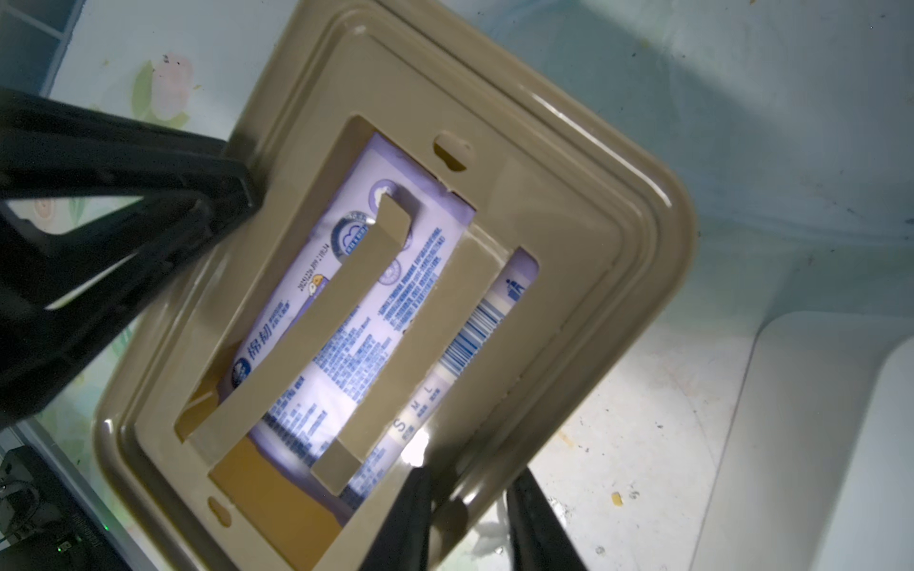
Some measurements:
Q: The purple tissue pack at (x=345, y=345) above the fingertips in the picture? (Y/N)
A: Y
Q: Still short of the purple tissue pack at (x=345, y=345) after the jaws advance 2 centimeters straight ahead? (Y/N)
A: Y
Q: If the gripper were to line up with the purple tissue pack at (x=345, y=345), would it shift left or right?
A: Left
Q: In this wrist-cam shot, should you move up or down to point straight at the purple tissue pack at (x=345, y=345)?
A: Up
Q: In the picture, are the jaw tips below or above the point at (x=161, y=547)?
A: Above
